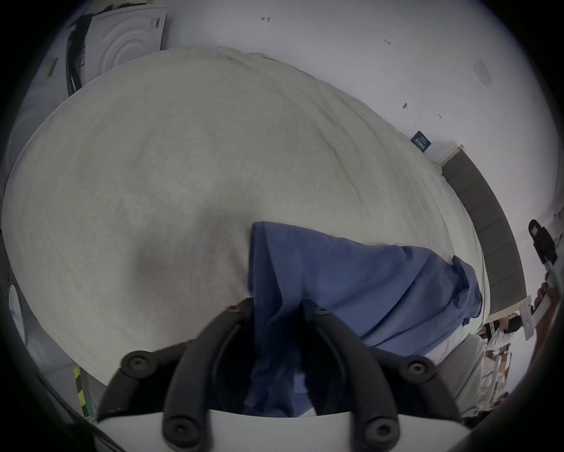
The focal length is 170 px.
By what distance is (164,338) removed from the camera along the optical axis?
0.253 ft

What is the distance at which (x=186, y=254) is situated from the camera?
0.107 metres

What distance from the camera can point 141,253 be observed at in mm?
94

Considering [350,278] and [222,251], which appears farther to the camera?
[350,278]

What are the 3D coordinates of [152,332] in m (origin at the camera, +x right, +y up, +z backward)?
(-0.088, -0.071, -0.075)

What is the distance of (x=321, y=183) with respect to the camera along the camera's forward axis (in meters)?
0.192

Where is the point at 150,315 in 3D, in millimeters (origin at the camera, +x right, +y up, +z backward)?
(-89, -60, -80)

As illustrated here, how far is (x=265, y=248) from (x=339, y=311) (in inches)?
3.39

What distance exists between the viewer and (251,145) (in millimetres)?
178

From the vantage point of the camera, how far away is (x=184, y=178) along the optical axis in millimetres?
131

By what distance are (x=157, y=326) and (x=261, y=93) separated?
0.374m

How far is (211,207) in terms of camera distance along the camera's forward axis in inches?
5.10

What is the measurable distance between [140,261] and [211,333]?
0.079 meters

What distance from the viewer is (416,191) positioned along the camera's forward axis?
337 millimetres

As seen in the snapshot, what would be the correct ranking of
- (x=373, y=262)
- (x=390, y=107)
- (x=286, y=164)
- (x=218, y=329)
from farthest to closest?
(x=390, y=107)
(x=286, y=164)
(x=373, y=262)
(x=218, y=329)

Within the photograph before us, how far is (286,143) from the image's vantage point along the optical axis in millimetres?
203

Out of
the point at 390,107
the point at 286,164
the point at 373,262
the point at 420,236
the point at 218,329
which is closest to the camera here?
the point at 218,329

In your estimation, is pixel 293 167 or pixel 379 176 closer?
pixel 293 167

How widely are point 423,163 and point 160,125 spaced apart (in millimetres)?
1003

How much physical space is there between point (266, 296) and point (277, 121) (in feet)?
0.782

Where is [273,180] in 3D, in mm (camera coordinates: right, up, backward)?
(-9, 47, -165)

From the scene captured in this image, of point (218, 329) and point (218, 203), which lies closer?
point (218, 329)

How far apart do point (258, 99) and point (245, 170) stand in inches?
7.52
